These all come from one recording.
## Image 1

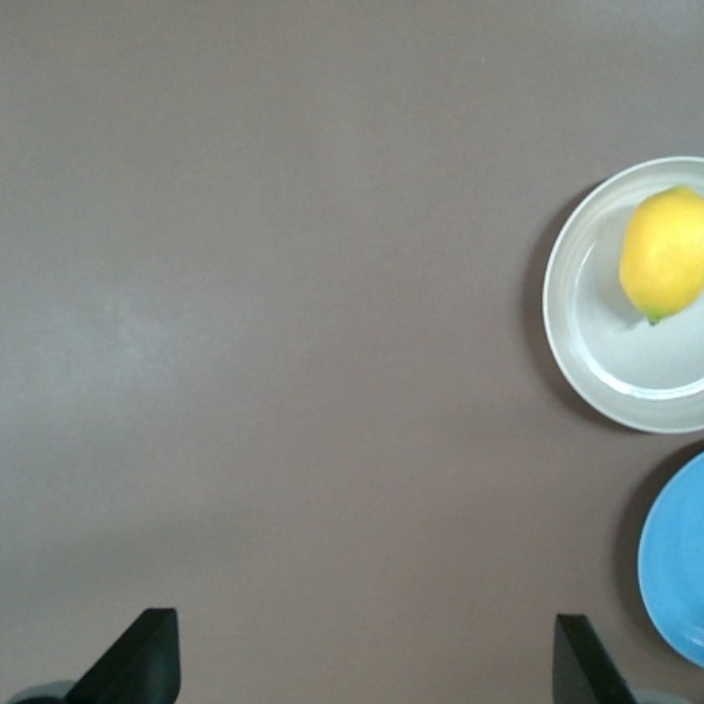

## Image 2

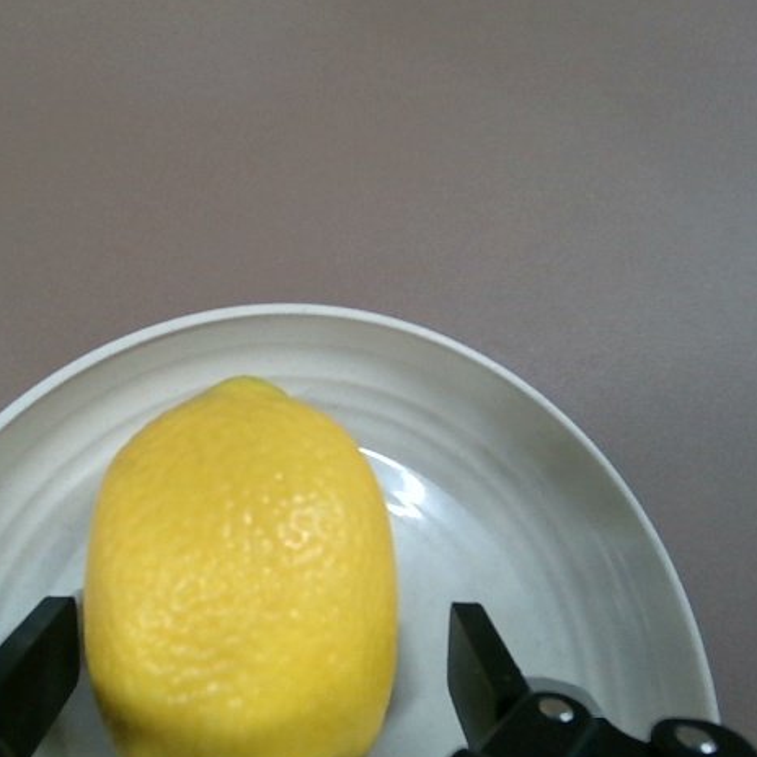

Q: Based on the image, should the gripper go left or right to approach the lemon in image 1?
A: right
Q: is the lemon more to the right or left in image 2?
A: left
